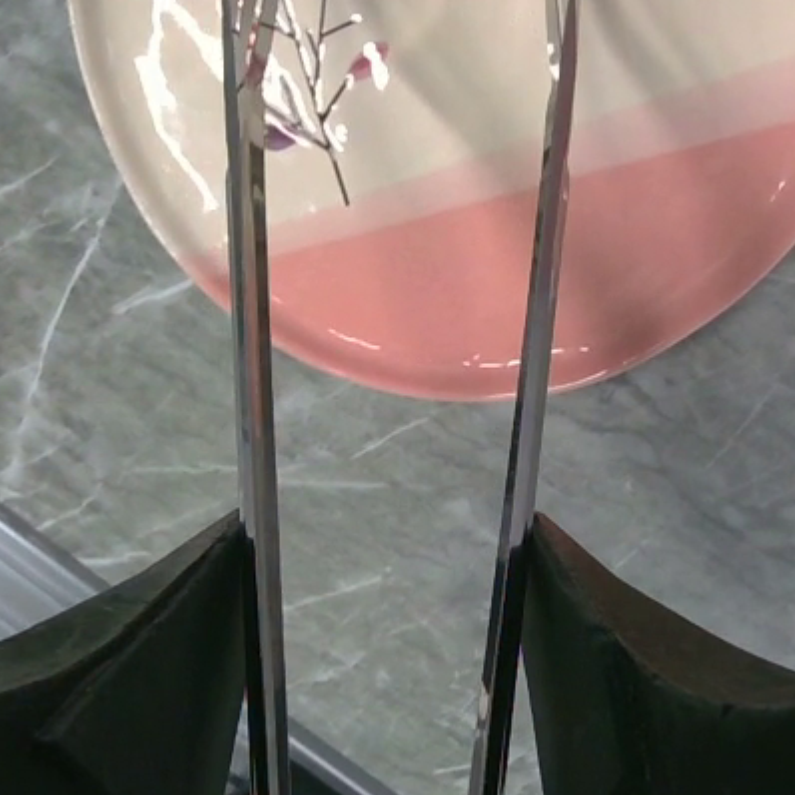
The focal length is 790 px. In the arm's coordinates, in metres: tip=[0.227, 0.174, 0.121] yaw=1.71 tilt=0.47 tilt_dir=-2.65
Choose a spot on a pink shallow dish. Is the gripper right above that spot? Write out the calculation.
Pink shallow dish: at (734, 78)
Spot straight below the gripper: (458, 350)
Gap right in the picture ≈ 0.069 m
Gap up in the picture ≈ 0.075 m
Picture right, in the arm's axes = (cos(yaw), sin(yaw)) = (cos(1.71), sin(1.71)) = (-0.139, 0.990)
Picture up, in the arm's axes = (-sin(yaw), cos(yaw)) = (-0.990, -0.139)
Move = gap right × picture right + gap up × picture up = 0.069 × (-0.139, 0.990) + 0.075 × (-0.990, -0.139) = (-0.084, 0.058) m
New position = tip + move = (0.227, 0.174) + (-0.084, 0.058) = (0.143, 0.232) m
Distance to move = √((-0.084)² + 0.058²) = 0.102 m
Lined up (within 0.02 m)? 0.102 ≥ 0.02, so no
